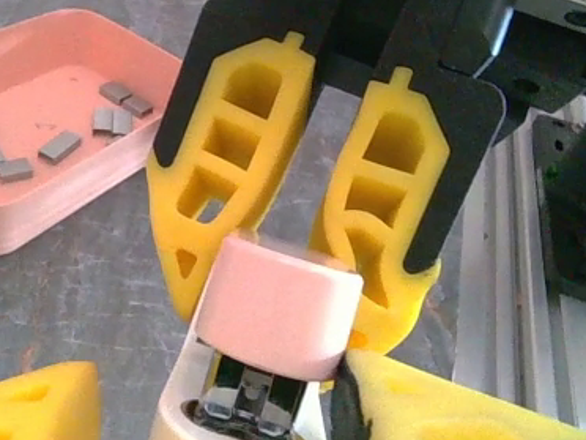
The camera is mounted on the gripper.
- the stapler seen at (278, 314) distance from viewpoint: 99 mm.
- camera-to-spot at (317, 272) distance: 100 mm.
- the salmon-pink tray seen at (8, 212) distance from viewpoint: 278 mm.
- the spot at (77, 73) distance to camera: 429 mm.
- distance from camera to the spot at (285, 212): 386 mm.
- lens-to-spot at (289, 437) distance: 102 mm.
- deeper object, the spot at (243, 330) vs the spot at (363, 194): The spot at (363, 194).
